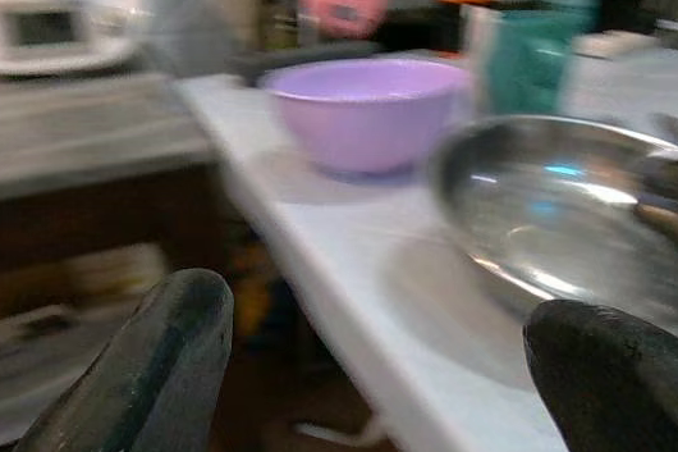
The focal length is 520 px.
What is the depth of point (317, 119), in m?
0.332
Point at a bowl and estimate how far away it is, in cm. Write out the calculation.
Pixel: (367, 114)
Edge pixels: (280, 116), (452, 116)
Span in pixels = 452 - 280 = 172 px
True span ≈ 11.4 cm
Depth = focal length × true span / span in pixels = 520 × 11.4 / 172 = 34.5 cm
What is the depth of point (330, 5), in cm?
73.5
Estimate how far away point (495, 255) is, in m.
0.250
